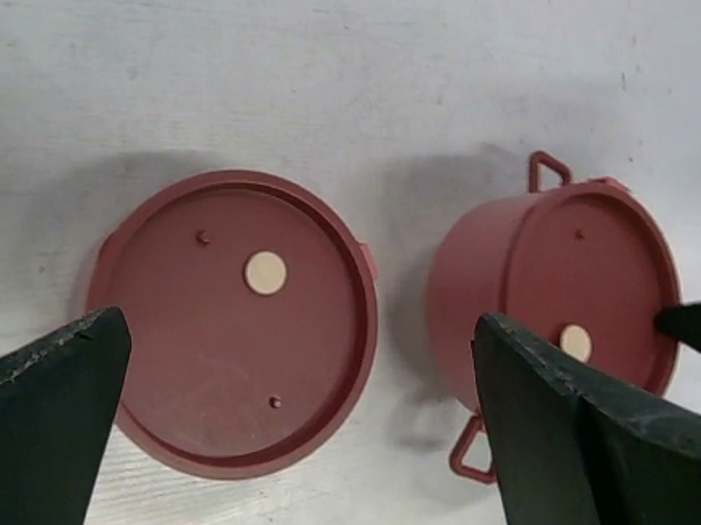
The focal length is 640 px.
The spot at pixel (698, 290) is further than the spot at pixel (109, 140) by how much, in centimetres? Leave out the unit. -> 25.2
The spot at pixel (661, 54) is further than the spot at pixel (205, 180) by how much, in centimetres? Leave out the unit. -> 29.4
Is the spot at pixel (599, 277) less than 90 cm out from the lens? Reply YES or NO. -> YES.
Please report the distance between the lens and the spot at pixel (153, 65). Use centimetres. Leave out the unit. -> 35.2
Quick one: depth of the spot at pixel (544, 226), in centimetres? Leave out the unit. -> 35.3
